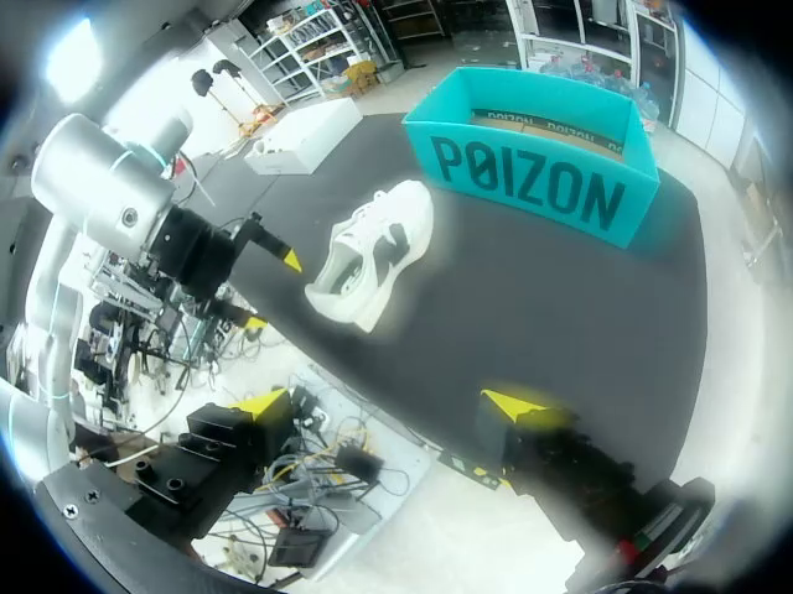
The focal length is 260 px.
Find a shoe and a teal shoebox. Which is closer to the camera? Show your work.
Shoe: at (387, 234), depth ≈ 37.6 cm
Teal shoebox: at (552, 147), depth ≈ 24.7 cm
Comparison: 24.7 < 37.6
Closer: teal shoebox
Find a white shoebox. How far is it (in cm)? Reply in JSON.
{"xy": [310, 136], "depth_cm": 62.7}
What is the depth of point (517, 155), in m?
0.296
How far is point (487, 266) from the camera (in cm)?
38.2
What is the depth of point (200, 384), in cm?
170.7
